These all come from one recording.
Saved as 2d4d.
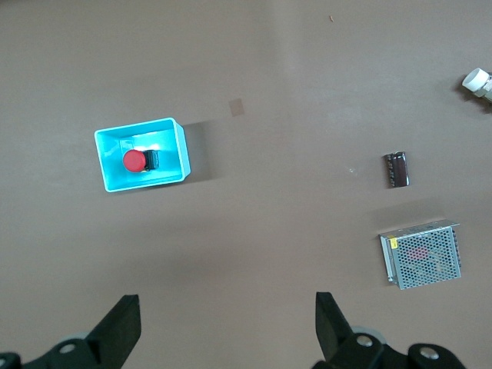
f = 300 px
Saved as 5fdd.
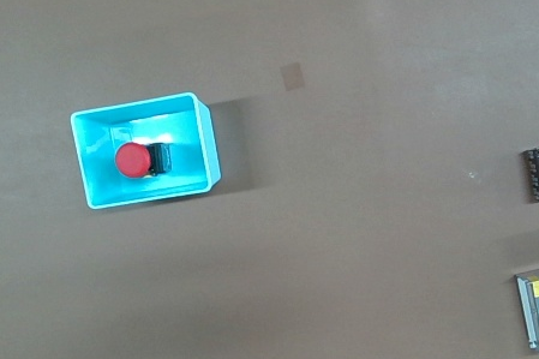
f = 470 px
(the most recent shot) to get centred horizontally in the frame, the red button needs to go right.
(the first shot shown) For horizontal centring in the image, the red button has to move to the right.
